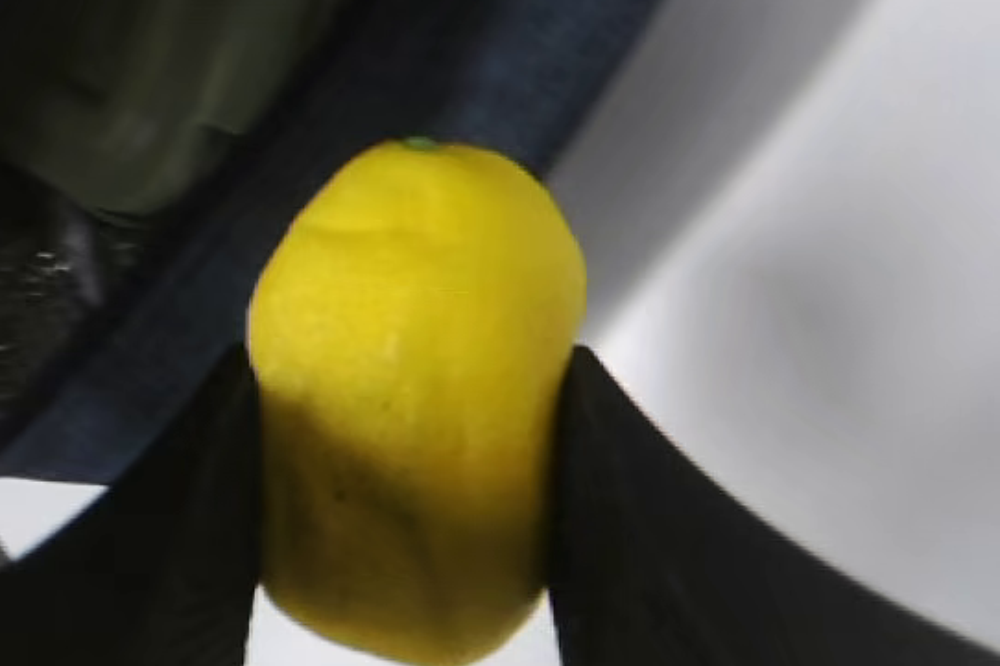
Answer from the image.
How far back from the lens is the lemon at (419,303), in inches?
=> About 3.8 in.
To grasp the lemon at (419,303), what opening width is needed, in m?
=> 0.033 m, roughly.
